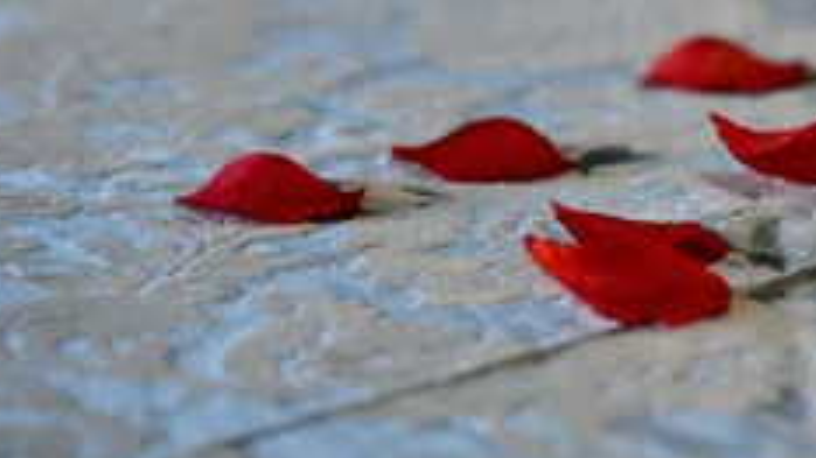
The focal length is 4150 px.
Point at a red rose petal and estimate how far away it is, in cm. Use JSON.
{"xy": [635, 281], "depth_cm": 94.8}
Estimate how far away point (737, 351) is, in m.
0.924
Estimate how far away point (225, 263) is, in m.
0.980
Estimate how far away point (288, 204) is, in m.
1.017
